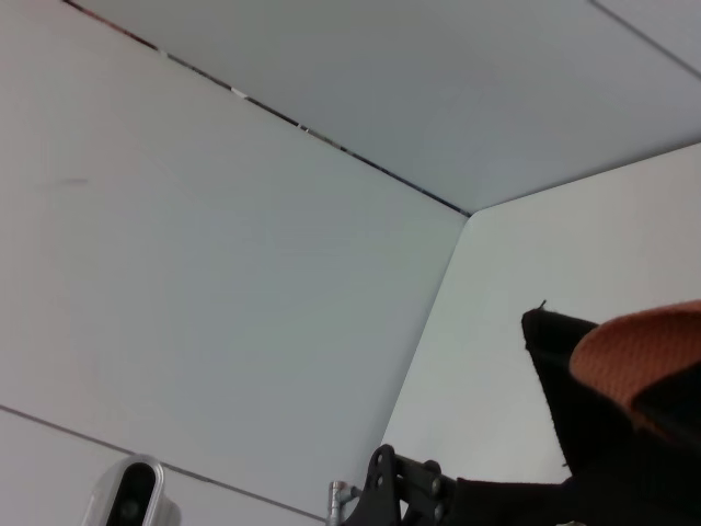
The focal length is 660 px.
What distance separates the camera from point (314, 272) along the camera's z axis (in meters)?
0.780

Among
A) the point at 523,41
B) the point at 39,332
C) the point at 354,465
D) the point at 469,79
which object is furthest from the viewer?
the point at 354,465

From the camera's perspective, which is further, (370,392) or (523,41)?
(370,392)

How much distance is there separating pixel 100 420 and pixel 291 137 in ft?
1.222

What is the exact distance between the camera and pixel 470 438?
61.0 cm

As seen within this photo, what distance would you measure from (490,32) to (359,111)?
22.1cm

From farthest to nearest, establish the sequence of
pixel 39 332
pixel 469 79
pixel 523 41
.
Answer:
pixel 39 332 → pixel 469 79 → pixel 523 41

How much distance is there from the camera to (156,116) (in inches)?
28.54

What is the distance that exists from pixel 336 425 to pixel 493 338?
238mm

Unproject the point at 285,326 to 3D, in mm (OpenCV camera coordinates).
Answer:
(-84, 71, 767)

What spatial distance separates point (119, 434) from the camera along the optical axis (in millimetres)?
702

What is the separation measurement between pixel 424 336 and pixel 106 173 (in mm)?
403

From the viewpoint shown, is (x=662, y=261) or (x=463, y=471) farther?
(x=463, y=471)

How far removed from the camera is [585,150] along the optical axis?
58.1cm

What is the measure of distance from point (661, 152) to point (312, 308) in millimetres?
406

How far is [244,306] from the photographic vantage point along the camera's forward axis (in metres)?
0.751

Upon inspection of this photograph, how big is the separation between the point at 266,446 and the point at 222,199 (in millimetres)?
283

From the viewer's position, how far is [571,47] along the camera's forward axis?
0.456 m

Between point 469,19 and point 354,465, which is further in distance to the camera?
point 354,465

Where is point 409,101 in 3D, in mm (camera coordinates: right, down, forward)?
(47, -151, 615)

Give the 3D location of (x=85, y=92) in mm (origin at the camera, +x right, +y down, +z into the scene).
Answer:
(-285, -181, 703)

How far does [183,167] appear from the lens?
28.87 inches

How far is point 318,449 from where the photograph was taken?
0.773m
